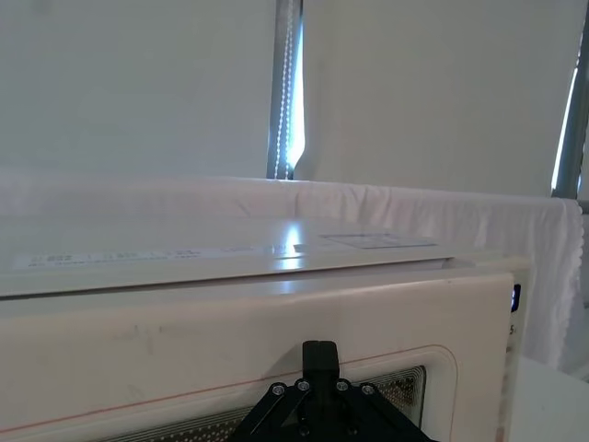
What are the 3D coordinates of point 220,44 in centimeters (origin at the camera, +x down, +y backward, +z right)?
(-35.3, -72.7, -15.5)

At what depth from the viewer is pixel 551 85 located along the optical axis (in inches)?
53.24

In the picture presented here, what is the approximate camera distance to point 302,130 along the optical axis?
2.710 ft

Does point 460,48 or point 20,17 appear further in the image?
point 460,48

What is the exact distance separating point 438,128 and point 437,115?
0.120 feet

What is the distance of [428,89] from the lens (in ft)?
3.310

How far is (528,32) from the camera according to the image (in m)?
1.224

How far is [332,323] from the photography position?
0.602 ft

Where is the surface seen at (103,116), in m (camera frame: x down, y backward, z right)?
(-0.184, -0.639, -0.343)

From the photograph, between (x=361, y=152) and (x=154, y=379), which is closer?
(x=154, y=379)

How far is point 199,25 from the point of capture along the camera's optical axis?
0.701 meters

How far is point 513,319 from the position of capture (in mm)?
308

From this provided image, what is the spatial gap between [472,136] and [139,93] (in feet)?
3.171

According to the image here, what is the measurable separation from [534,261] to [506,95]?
568 millimetres

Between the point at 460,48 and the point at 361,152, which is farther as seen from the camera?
the point at 460,48

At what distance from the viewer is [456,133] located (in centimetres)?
109.9

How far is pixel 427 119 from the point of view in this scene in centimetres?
102.2

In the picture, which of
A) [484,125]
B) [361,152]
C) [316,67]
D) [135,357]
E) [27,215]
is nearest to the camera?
[135,357]

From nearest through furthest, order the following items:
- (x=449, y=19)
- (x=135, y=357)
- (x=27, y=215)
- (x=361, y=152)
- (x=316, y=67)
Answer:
(x=135, y=357), (x=27, y=215), (x=316, y=67), (x=361, y=152), (x=449, y=19)

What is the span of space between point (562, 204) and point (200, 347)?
121.2cm

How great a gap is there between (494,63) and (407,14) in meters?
0.409

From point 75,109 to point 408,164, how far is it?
0.787 meters

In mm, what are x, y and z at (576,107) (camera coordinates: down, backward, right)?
(-473, -1505, 1161)
